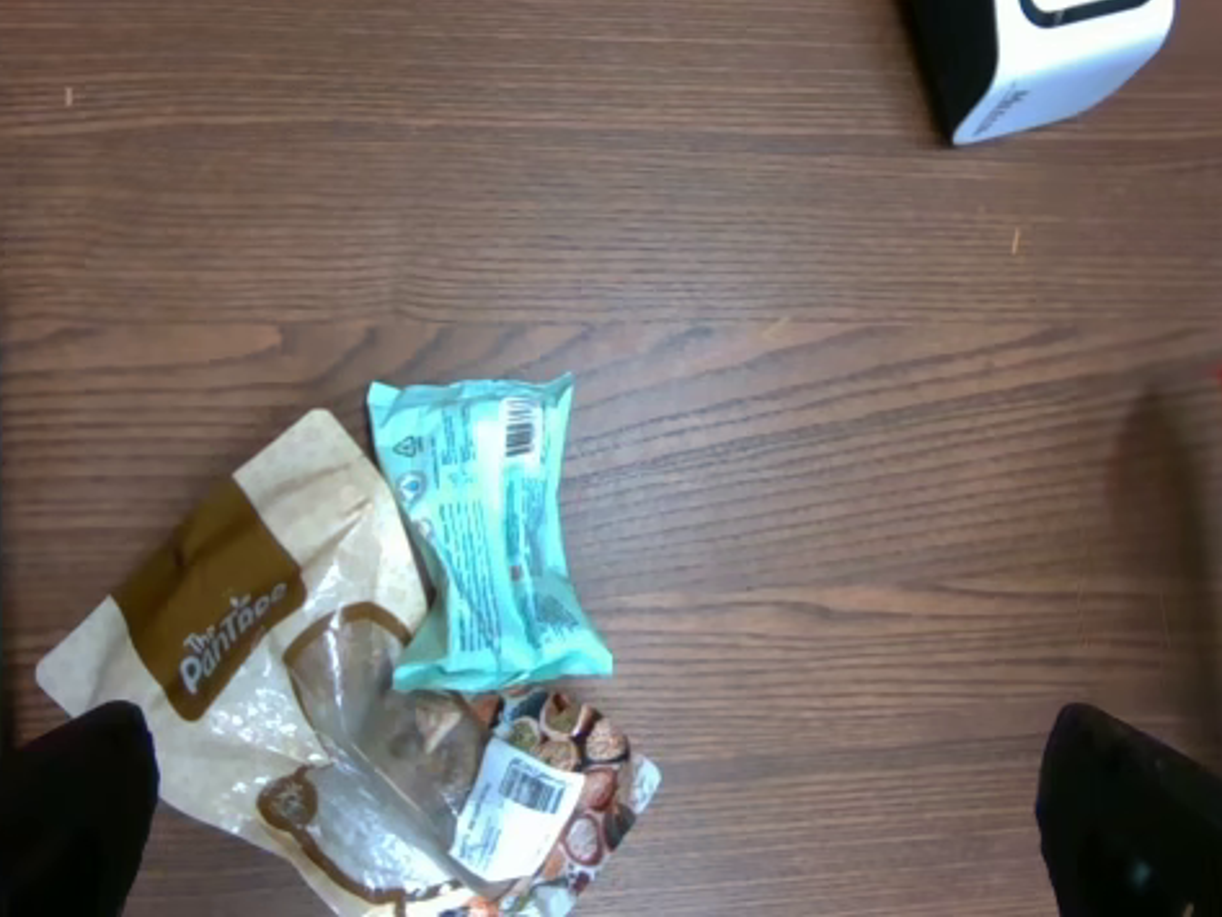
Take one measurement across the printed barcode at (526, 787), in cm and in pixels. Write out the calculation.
Real span ≈ 2.3 cm
Edge pixels: (503, 776), (559, 803)
Apparent span = sqrt((559 - 503)^2 + (803 - 776)^2) = 62 px
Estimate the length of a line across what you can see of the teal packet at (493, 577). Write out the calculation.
Real span ≈ 12.6 cm
Edge pixels: (474, 381), (505, 687)
Apparent span = sqrt((505 - 474)^2 + (687 - 381)^2) = 308 px
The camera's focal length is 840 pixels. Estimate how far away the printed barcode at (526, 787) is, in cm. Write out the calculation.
Depth = focal length * real span / apparent span = 840 * 2.3 / 62 = 31.2 cm
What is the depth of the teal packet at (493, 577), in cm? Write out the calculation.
Depth = focal length * real span / apparent span = 840 * 12.6 / 308 = 34.4 cm
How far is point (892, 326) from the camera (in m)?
0.394
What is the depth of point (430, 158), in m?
0.367
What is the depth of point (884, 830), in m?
0.377
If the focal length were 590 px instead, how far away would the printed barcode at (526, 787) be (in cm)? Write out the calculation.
Depth = focal length * real span / apparent span = 590 * 2.3 / 62 = 21.9 cm
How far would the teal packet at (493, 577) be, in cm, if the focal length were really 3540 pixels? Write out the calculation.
Depth = focal length * real span / apparent span = 3540 * 12.6 / 308 = 144.8 cm
